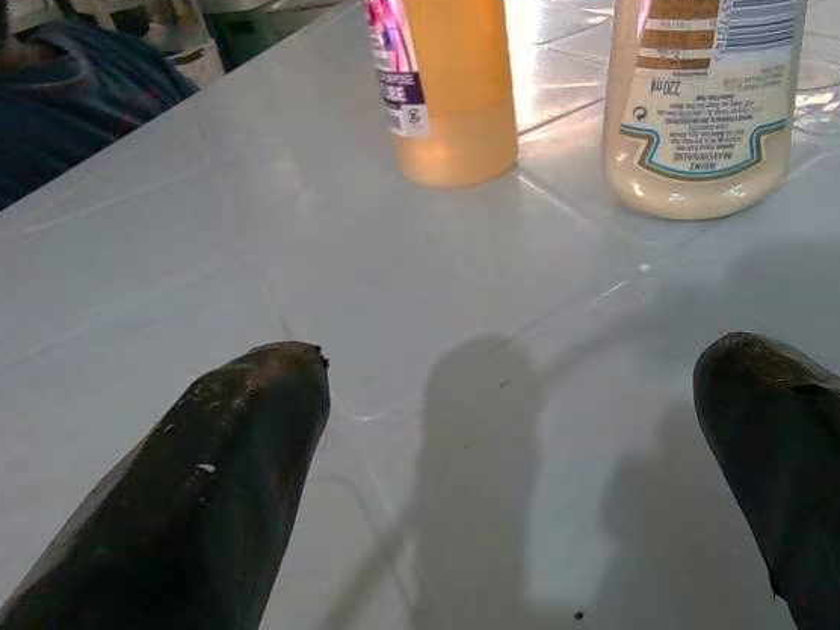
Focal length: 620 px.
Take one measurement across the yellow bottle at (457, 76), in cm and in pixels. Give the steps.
True size ≈ 4.9 cm
Edges: (380, 84), (509, 71)
Size in pixels = sqrt((509 - 380)^2 + (84 - 71)^2) = 130 px
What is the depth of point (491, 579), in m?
0.118
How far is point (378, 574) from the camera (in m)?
0.122
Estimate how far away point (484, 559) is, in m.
0.121
